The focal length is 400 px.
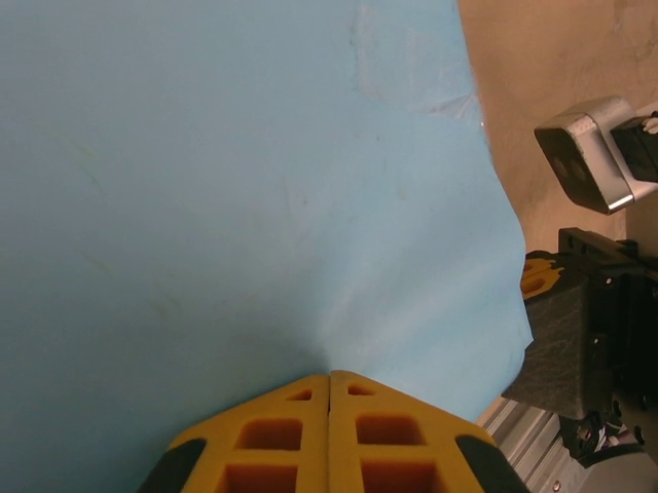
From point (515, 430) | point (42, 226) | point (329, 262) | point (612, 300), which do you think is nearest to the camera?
point (42, 226)

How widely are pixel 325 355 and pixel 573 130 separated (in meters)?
0.13

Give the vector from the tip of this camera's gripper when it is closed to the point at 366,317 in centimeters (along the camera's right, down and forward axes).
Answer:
(0.9, -1.7, 0.1)

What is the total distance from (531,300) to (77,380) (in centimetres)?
15.2

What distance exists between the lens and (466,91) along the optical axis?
10.0 centimetres

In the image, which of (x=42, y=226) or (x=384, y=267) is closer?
(x=42, y=226)

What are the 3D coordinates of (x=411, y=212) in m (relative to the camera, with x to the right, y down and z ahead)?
(0.021, -0.008, 0.098)

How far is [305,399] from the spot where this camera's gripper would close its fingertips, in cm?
1.5

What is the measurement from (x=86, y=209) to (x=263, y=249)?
31 mm

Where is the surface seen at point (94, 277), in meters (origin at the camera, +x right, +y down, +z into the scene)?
(-0.036, 0.005, 0.062)

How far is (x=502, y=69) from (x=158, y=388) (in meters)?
0.24

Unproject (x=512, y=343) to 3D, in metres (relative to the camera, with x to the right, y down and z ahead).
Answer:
(0.061, 0.032, 0.130)

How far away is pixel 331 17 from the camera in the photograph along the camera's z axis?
0.256 ft

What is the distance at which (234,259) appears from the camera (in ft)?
0.24

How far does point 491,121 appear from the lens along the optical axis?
9.08 inches

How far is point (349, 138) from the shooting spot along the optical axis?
0.279ft

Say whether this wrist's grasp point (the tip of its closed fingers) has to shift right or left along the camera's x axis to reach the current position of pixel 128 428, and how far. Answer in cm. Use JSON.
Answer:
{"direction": "left", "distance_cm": 3.5}

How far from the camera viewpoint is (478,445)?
0.06m

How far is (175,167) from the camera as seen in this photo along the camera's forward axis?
6.7 cm

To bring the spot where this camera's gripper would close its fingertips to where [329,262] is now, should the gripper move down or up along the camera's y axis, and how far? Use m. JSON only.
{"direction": "up", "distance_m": 0.030}

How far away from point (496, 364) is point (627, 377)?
71 millimetres

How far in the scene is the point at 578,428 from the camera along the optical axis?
0.34 m

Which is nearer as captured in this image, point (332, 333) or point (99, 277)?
point (99, 277)

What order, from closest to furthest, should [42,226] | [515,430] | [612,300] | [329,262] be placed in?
[42,226], [329,262], [612,300], [515,430]

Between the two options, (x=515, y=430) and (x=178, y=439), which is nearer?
(x=178, y=439)

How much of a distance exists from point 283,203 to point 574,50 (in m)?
0.29

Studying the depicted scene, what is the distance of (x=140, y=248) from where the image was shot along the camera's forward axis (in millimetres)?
65
